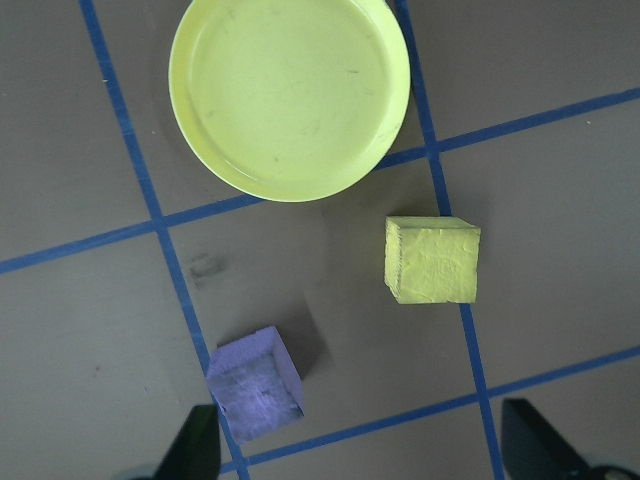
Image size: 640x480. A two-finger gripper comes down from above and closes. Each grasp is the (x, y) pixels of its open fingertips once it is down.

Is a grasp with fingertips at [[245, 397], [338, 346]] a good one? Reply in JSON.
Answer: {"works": false, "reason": "finger_hits_object"}

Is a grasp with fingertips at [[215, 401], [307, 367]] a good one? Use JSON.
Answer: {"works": true}

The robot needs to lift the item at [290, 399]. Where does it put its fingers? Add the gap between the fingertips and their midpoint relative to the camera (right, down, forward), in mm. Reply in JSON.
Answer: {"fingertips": [[213, 407], [304, 353]], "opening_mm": 90, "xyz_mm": [-54, 118, 386]}

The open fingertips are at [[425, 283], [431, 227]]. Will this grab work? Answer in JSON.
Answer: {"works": false, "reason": "too_narrow"}

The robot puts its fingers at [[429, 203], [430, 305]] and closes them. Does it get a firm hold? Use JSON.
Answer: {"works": true}

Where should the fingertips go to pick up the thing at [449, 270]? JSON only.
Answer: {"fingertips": [[415, 305], [438, 204]]}

